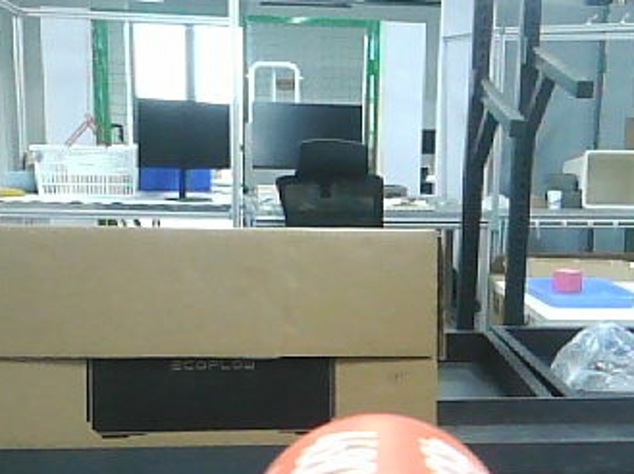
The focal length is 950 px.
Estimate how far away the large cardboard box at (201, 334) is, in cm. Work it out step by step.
True span ≈ 20.6 cm
Edge pixels: (201, 230), (201, 442)
Span in pixels = 442 - 230 = 212 px
Depth = focal length · true span / span in pixels = 950 · 20.6 / 212 = 92.3 cm
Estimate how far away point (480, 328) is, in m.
1.853
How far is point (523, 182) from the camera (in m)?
1.715
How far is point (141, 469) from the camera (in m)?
0.905
